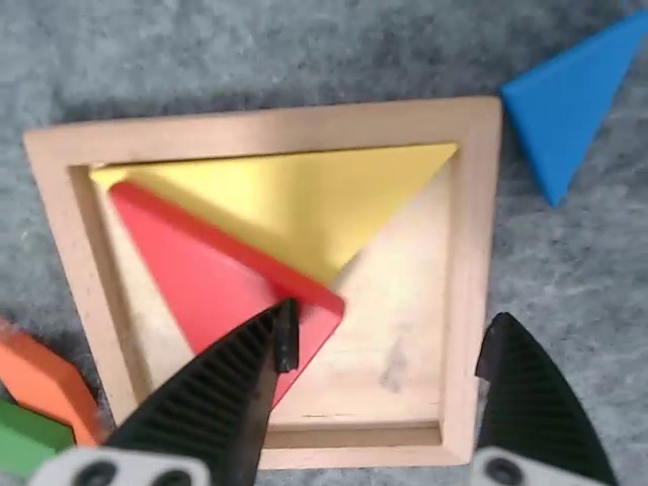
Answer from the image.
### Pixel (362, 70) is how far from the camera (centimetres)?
11.9

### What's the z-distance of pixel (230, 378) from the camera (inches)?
3.7

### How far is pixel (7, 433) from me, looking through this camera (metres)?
0.153

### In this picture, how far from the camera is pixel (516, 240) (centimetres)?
13.6

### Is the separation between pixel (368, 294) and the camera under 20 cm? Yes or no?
Yes

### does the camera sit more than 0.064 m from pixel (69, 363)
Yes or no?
Yes

